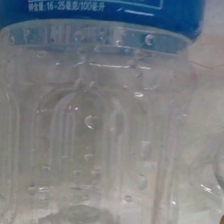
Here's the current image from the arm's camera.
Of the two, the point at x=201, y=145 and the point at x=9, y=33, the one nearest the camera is the point at x=9, y=33.
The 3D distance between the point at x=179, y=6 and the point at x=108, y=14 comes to 2 cm.
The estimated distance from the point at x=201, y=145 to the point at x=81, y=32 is 11 cm.
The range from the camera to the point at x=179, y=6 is 7 cm.
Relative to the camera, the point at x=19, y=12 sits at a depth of 7 cm.
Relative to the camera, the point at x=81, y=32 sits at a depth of 7 cm.
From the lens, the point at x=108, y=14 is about 7 cm away.
